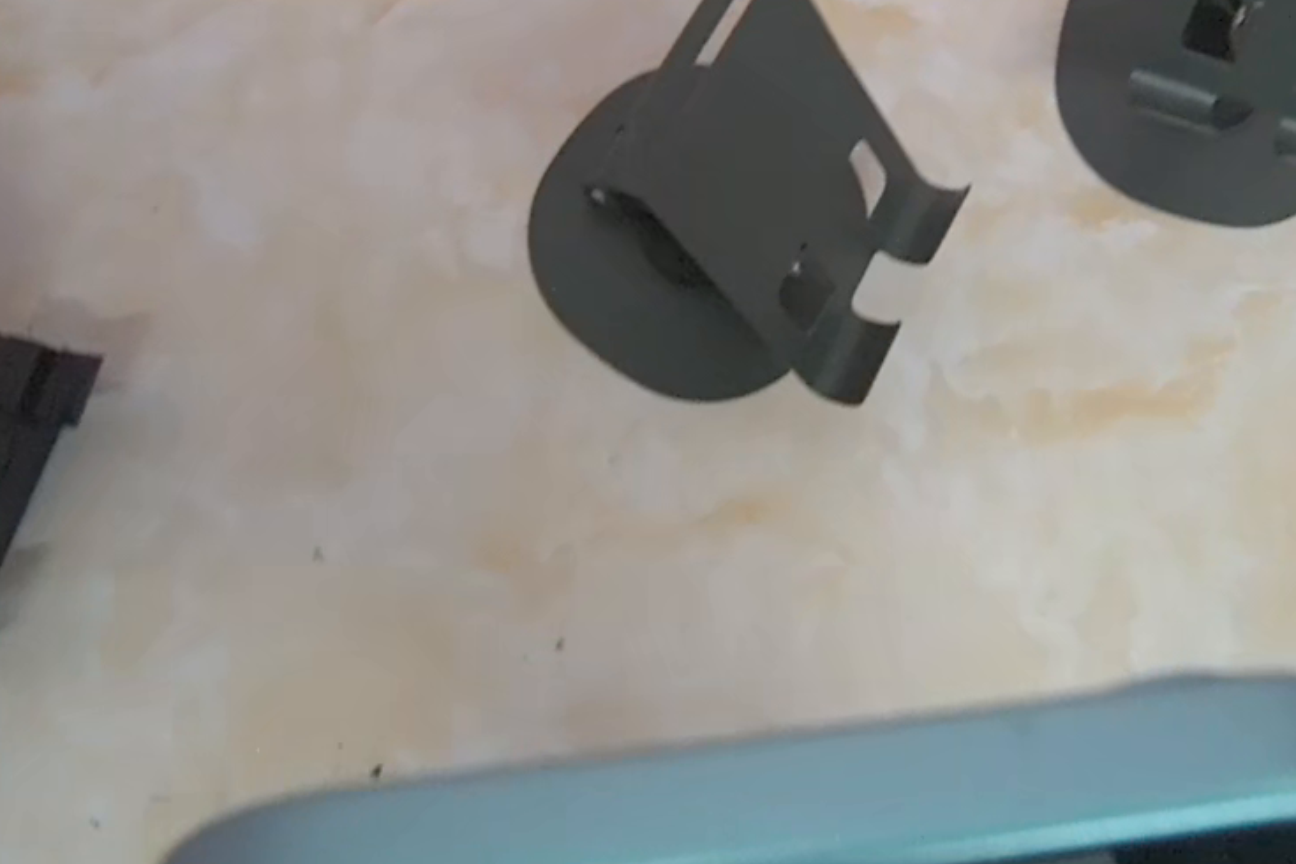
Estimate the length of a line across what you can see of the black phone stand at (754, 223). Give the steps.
Actual span ≈ 8.9 cm
Edges: (621, 371), (868, 97)
Span in pixels = √((868 − 621)² + (371 − 97)²) = 369 px
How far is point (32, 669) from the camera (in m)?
0.268
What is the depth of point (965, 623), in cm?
28.3
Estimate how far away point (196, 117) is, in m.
0.307
